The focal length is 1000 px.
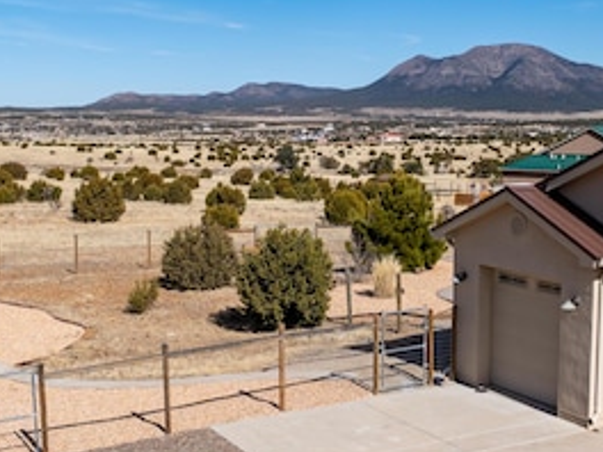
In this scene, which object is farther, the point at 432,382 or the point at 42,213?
the point at 42,213

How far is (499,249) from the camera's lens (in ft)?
53.5

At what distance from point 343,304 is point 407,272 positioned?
5.41m

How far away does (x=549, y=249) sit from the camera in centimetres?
1519

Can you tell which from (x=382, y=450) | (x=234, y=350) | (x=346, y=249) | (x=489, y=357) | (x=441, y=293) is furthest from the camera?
(x=346, y=249)

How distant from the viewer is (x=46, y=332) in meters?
22.8

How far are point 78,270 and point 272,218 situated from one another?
15350 mm

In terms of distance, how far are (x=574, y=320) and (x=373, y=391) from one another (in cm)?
387

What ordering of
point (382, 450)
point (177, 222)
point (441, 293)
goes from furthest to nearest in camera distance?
point (177, 222), point (441, 293), point (382, 450)

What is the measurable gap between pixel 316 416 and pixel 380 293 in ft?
39.9

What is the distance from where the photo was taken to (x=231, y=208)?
1707 inches

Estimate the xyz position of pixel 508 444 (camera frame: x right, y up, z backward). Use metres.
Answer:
(2.94, -3.10, -14.08)

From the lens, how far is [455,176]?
69.4 m

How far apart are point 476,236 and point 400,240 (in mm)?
14036

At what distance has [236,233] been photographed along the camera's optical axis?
128 feet

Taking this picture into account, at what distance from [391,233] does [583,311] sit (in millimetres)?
16404

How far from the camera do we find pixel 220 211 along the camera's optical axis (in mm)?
40966

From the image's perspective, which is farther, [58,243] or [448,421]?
[58,243]

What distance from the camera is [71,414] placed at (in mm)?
16223

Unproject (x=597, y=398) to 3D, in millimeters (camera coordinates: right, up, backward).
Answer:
(4352, -2539, -14588)

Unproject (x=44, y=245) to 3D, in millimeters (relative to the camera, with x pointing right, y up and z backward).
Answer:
(-9295, -718, -36419)

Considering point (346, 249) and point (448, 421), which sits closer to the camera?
point (448, 421)

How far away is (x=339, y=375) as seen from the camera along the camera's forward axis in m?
18.2
